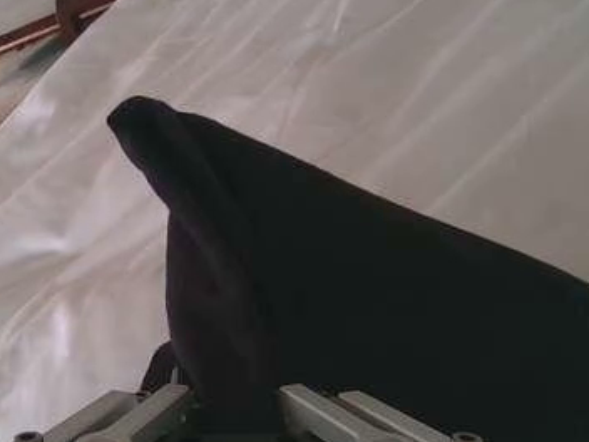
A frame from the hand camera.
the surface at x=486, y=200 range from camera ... 39.4 centimeters
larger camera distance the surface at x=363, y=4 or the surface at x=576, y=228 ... the surface at x=363, y=4
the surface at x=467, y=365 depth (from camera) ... 27.5 centimeters
